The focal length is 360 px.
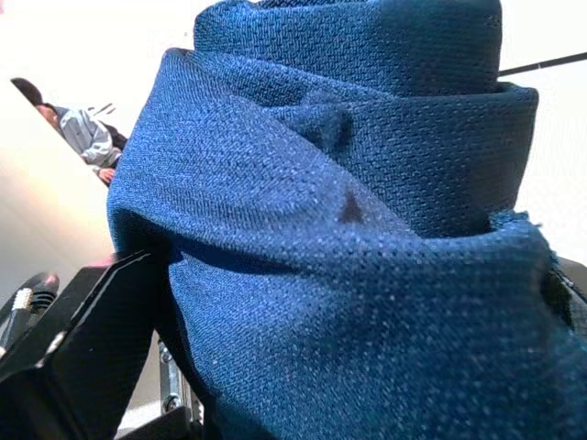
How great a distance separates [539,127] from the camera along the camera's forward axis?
1248mm

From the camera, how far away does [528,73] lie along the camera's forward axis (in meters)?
1.525

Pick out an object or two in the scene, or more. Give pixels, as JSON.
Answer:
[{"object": "navy cloth", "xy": [348, 238]}, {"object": "person", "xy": [87, 137]}]
